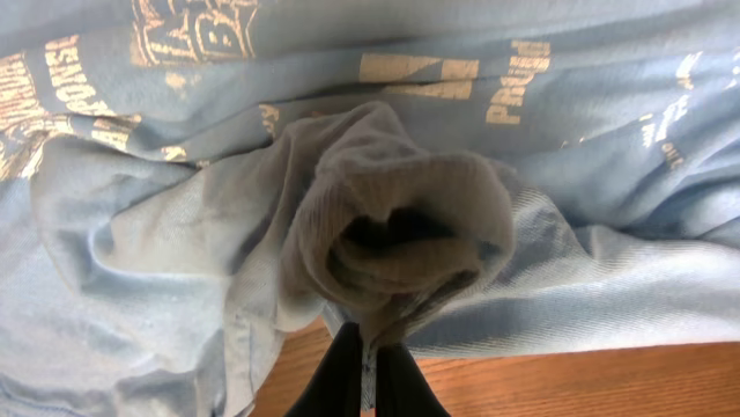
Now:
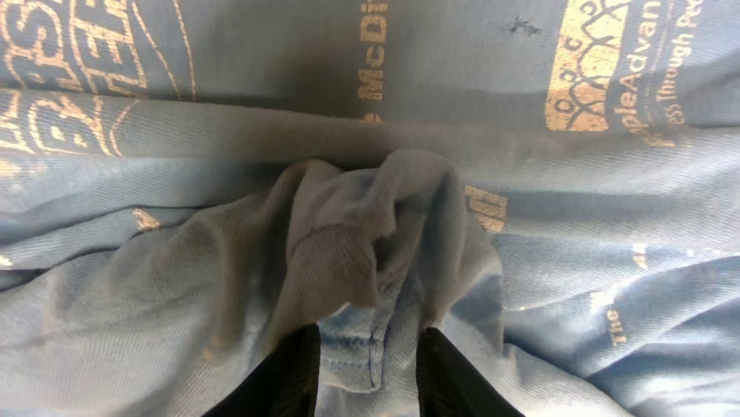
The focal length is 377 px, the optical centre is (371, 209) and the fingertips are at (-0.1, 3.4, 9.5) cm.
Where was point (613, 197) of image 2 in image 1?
[646, 20]
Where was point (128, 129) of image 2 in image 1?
[257, 26]
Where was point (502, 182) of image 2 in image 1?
[541, 25]
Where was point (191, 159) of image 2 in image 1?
[301, 54]
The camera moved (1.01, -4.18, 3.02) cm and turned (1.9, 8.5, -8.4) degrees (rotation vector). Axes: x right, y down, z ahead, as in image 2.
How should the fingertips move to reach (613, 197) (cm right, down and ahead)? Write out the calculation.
In image 1: (646, 20)
Lens distortion: small
Corrected for the turn = (646, 20) rotated by (-1.9, -8.5, 8.4) degrees = (586, 85)
Shift in y = 85 − 197 = -112 px
Pixels from centre = 85 − 209 = -124 px
Depth = (focal length × move down − pixels from centre × move ahead) ÷ shift = (377 × (-4.18) − (-124) × 3.02) ÷ (-112) = (-1575.86 − (-374.48)) ÷ (-112) = -1201.38 ÷ (-112) = 10.7 cm
Right of the camera = (x − centre x) × depth ÷ focal length = (613 − 371) × 10.7 ÷ 377 = 6.9 cm
Down from the camera = (y − centre y) × depth ÷ focal length = (197 − 209) × 10.7 ÷ 377 = -0.3 cm
From the fingertips = (right, down, depth) − fingertips = (6.9, -0.3, 10.7) − (-0.1, 3.4, 9.5) = (7.0, -3.7, 1.2) cm
Between the fingers? no
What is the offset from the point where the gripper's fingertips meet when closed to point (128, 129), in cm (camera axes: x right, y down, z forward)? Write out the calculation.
In image 1: (257, 26)
Lens distortion: small
Corrected for the turn = (257, 26) rotated by (-1.9, -8.5, 8.4) degrees = (224, 13)
Shift in y = 13 − 129 = -116 px
Pixels from centre = 13 − 209 = -196 px
Depth = (focal length × move down − pixels from centre × move ahead) ÷ shift = (377 × (-4.18) − (-196) × 3.02) ÷ (-116) = (-1575.86 − (-591.92)) ÷ (-116) = -983.94 ÷ (-116) = 8.5 cm
Right of the camera = (x − centre x) × depth ÷ focal length = (128 − 371) × 8.5 ÷ 377 = -5.5 cm
Down from the camera = (y − centre y) × depth ÷ focal length = (129 − 209) × 8.5 ÷ 377 = -1.8 cm
From the fingertips = (right, down, depth) − fingertips = (-5.5, -1.8, 8.5) − (-0.1, 3.4, 9.5) = (-5.4, -5.2, -1.0) cm
Between the fingers? no
